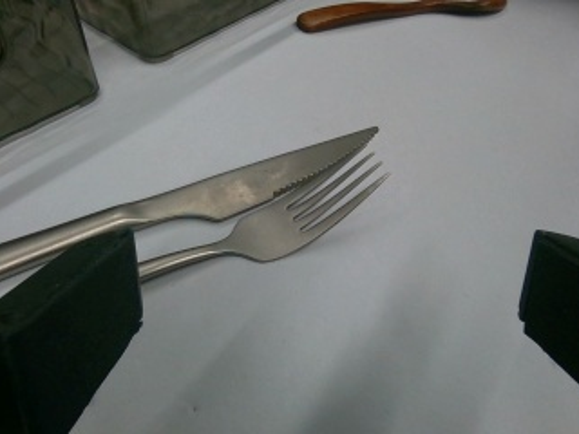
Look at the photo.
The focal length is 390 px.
**Give me the range from the camera to the surface at <107, 393>. (in cm) Return JSON.**
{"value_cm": 11.9}

**Distance of the surface at <170, 127> from the lens, in cm? Return JSON.**
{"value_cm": 18.9}

**Depth of the surface at <516, 315> from the viewer, in cm? Return JSON.**
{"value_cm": 14.9}

**In this picture, how far from the camera is the surface at <525, 364>, in cm? Return JSON.**
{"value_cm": 13.9}

**How much distance separates the camera from the surface at <364, 328>, in cm? Return JSON.**
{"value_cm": 14.0}

**How far does the surface at <482, 172> sit from the surface at <107, 393>, in cm? Return JSON.**
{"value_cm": 18.5}

